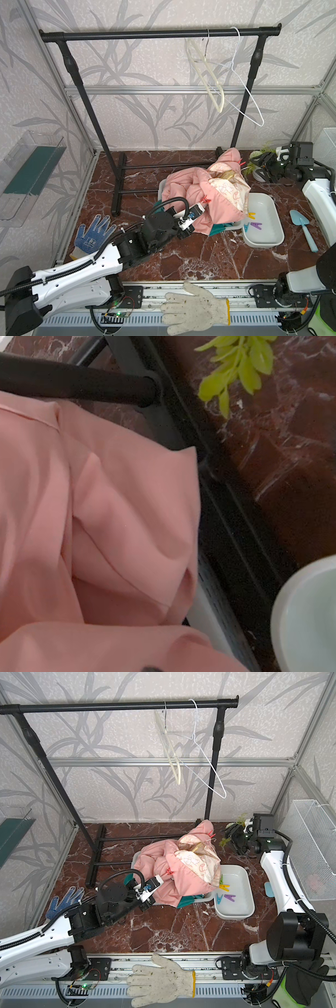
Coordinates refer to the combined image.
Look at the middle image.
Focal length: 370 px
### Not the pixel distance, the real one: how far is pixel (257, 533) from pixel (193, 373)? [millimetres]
132 millimetres

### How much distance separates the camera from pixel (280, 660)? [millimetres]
263 millimetres

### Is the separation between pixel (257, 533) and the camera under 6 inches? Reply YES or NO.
NO

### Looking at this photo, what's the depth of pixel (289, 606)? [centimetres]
25.9 centimetres

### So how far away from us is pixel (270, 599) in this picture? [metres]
0.294 metres

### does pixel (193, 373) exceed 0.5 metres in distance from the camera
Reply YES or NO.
NO

